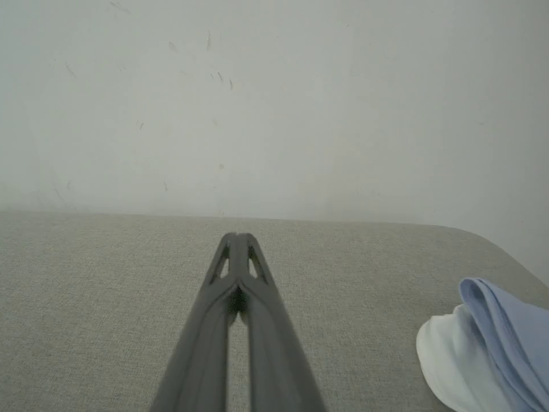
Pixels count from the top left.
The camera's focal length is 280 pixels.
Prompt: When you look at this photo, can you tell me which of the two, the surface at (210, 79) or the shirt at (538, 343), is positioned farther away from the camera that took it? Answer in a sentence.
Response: In terms of distance to the camera, between the surface at (210, 79) and the shirt at (538, 343) the larger belongs to the surface at (210, 79).

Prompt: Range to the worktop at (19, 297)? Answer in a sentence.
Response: The camera is separated from the worktop at (19, 297) by 25.3 cm.

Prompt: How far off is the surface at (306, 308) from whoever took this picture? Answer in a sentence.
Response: From the lens, the surface at (306, 308) is about 27.5 cm away.

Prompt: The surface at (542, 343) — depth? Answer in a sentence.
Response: From the look of it, the surface at (542, 343) is 20.2 cm from the camera.

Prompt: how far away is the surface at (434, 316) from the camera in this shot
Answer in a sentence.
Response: The depth of the surface at (434, 316) is 25.9 cm.

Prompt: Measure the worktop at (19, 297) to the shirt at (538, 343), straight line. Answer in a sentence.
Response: Measured point to point, the worktop at (19, 297) and the shirt at (538, 343) are 43.9 cm apart.

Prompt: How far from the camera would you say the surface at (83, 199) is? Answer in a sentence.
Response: Seen from the camera, the surface at (83, 199) lies at a depth of 60.4 cm.

